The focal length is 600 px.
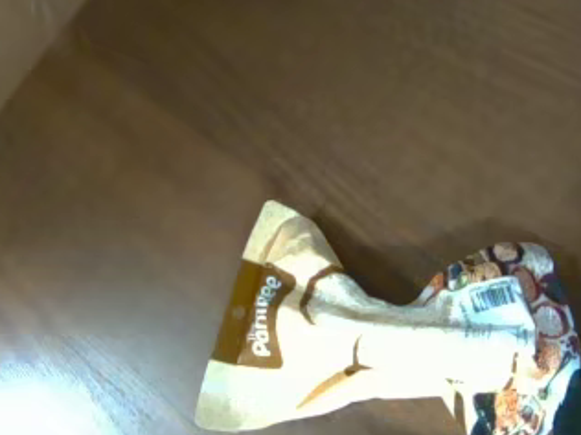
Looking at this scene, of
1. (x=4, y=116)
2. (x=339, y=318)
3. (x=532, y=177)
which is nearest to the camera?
(x=339, y=318)

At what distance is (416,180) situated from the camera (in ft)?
1.358

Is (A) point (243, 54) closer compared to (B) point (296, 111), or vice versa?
(B) point (296, 111)

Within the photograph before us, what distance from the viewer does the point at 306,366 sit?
1.211ft

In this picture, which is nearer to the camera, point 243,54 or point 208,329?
point 208,329

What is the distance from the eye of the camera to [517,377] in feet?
1.068

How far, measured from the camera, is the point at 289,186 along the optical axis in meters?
0.443

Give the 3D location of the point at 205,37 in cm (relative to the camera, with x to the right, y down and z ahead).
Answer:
(-7.4, -15.5, 50.6)

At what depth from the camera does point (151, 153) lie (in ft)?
1.612

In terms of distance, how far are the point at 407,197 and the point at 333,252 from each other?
0.207 ft

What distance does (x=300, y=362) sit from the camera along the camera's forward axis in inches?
14.52

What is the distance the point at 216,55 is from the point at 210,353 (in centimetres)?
24.3

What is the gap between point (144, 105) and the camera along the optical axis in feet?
1.662

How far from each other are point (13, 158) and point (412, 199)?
365mm

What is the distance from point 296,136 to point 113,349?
0.705 feet

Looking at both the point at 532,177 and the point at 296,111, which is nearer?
the point at 532,177

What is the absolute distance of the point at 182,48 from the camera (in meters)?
0.510

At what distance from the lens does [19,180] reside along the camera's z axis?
1.740ft

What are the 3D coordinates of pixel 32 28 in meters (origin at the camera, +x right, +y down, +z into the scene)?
(-0.241, -0.177, 0.540)

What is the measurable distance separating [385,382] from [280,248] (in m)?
0.107

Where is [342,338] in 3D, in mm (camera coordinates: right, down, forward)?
(31, 72, 359)

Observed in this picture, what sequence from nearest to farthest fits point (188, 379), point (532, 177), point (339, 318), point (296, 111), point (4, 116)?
point (339, 318) → point (532, 177) → point (188, 379) → point (296, 111) → point (4, 116)

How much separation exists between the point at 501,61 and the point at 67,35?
15.53 inches
